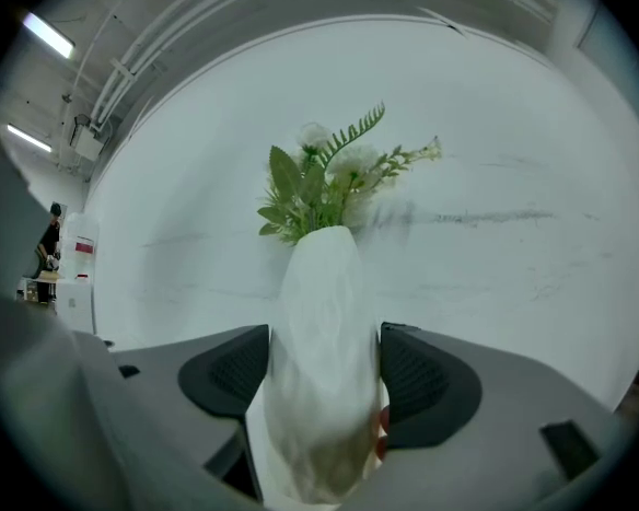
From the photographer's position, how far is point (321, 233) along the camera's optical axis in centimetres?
11.5

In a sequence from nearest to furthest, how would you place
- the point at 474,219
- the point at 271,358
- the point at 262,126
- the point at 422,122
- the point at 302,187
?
the point at 271,358, the point at 302,187, the point at 474,219, the point at 422,122, the point at 262,126

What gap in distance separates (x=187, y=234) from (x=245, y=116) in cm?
37.4

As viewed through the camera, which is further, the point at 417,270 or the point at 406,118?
the point at 406,118

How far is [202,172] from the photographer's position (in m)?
0.37

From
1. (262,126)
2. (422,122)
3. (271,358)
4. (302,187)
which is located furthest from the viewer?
(262,126)

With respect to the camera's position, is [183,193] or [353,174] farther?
[183,193]

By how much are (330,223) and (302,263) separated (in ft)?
0.14

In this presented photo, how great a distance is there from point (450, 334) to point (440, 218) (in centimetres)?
17.5

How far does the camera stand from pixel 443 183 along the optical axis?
22.5 cm

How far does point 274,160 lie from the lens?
114 mm

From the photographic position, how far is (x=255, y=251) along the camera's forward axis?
0.28 metres

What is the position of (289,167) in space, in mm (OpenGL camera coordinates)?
(-24, 67, -117)

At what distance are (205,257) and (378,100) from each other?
1.732 feet

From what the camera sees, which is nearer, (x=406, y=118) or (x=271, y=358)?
(x=271, y=358)

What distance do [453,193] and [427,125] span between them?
168 millimetres

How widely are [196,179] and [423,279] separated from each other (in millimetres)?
567

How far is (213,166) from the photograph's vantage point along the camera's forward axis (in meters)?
0.36

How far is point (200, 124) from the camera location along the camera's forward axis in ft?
1.43

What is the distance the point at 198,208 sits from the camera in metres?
0.34

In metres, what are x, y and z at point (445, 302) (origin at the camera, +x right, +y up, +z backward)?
(0.181, -0.070, -0.201)

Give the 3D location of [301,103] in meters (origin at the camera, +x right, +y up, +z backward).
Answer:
(-0.049, 0.391, -0.328)

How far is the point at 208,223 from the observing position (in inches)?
12.76
